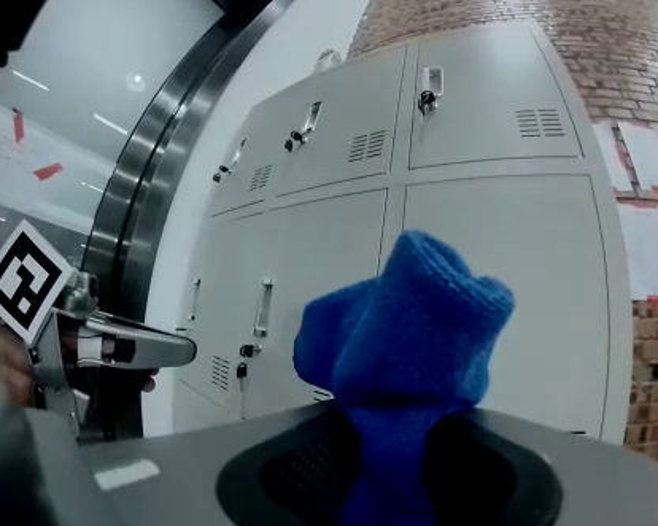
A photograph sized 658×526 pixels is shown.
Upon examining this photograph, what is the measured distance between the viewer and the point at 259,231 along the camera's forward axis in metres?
0.527

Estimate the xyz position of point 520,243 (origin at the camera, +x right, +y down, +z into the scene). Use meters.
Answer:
(0.224, -0.027, 0.227)

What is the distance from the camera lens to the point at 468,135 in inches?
12.27

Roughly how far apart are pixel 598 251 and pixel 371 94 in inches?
20.76

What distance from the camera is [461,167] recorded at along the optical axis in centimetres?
30.2

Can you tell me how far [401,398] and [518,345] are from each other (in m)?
0.223

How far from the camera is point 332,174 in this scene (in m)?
0.451

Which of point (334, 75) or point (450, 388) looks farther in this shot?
point (334, 75)

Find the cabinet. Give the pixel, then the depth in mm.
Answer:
[520,285], 215 mm

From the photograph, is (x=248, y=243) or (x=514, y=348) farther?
(x=248, y=243)

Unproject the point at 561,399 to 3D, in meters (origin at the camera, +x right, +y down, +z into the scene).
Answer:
(0.233, 0.145, 0.151)

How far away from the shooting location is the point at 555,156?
22.2 cm

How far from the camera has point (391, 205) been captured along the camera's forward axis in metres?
0.351

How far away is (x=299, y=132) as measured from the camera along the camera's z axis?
575 mm

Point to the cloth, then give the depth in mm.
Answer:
(401, 398), 72 mm

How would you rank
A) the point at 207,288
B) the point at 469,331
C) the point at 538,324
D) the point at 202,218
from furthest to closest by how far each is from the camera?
the point at 202,218, the point at 207,288, the point at 538,324, the point at 469,331

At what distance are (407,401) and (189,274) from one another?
756 millimetres

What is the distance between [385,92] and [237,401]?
69.5cm

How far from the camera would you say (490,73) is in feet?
1.060
